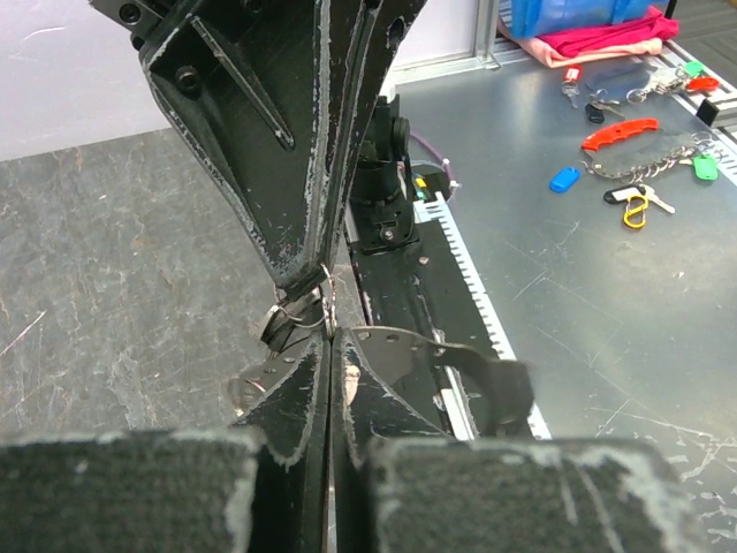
Q: distance camera the point at column 369, row 380
A rough figure will do.
A: By my estimate, the point at column 369, row 380 is 10 cm from the camera.
Q: I'm checking: the point at column 697, row 319 further than 93 cm from the camera?
A: no
Q: Of the two, the point at column 607, row 123 and the point at column 498, row 434, which is closest to the camera?
A: Between the point at column 607, row 123 and the point at column 498, row 434, the one closer to the camera is the point at column 498, row 434.
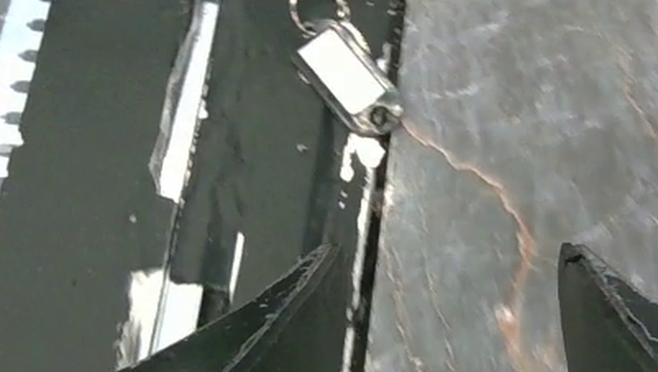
Q: distance camera the point at column 486, row 192
A rough figure will do.
A: By my estimate, the point at column 486, row 192 is 24 cm from the camera.
Q: I'm checking: the point at column 415, row 294 further than 31 cm from the camera?
A: no
Q: Of the two, the point at column 73, row 63 and the point at column 653, row 308, which is closest to the camera?
A: Between the point at column 73, row 63 and the point at column 653, row 308, the one closer to the camera is the point at column 653, row 308.
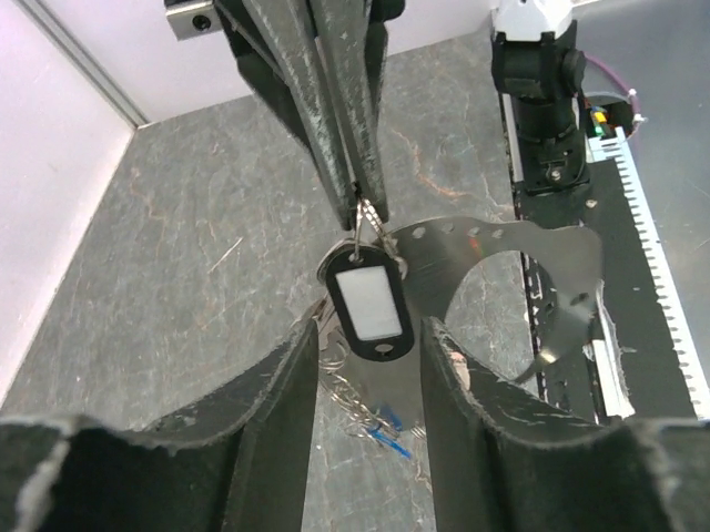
Q: distance camera the point at column 681, row 317
A rough figure will do.
A: By my estimate, the point at column 681, row 317 is 41 cm from the camera.
Q: I'm checking: the point at column 575, row 216 further than 23 cm from the camera?
A: yes
Q: Of the two, the point at column 511, row 273 and the point at column 657, row 386, which is closest to the camera?
A: Between the point at column 511, row 273 and the point at column 657, row 386, the one closer to the camera is the point at column 657, row 386.
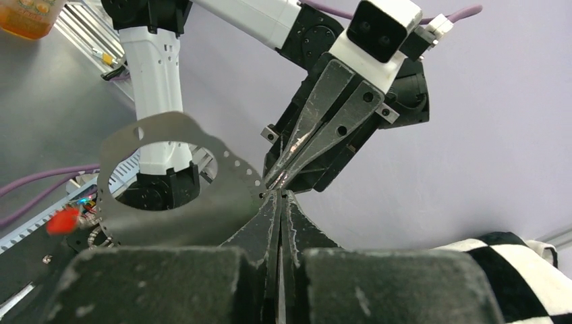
Q: distance camera the point at column 491, row 276
A rough figure will do.
A: By my estimate, the point at column 491, row 276 is 58 cm from the camera.
Q: I'm checking: the point at column 510, row 69 further than 80 cm from the camera?
A: no
Q: Of the two, the point at column 426, row 177 and the point at column 499, row 19, which is closest to the camera?
A: Between the point at column 426, row 177 and the point at column 499, row 19, the one closer to the camera is the point at column 499, row 19.
